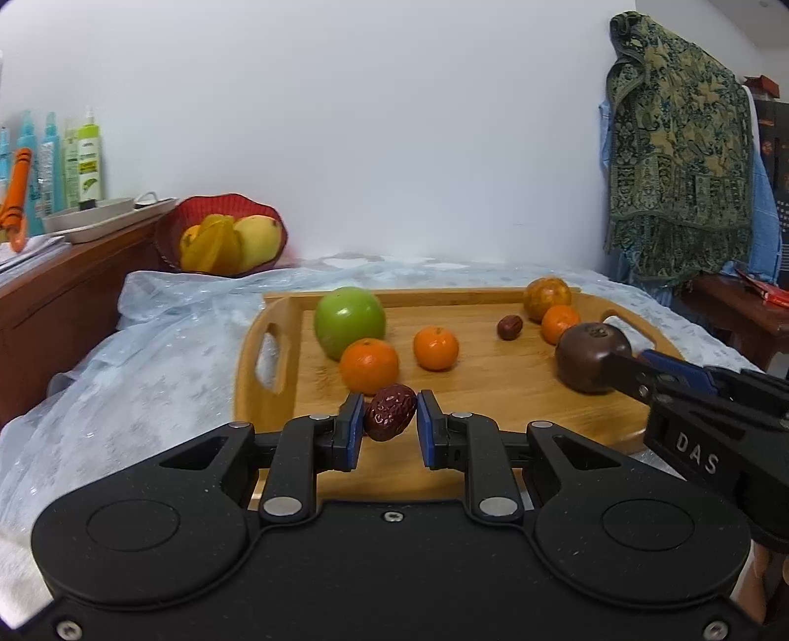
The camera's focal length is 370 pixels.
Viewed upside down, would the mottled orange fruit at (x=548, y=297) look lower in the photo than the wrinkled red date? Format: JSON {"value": "yes"}
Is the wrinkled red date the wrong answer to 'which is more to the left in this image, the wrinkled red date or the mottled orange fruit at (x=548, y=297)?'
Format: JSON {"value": "no"}
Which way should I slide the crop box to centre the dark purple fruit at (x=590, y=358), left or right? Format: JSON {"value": "right"}
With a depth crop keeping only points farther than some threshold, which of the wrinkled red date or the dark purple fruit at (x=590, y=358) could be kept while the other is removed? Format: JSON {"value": "the dark purple fruit"}
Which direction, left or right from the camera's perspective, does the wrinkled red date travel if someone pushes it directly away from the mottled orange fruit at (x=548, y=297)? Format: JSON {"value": "left"}
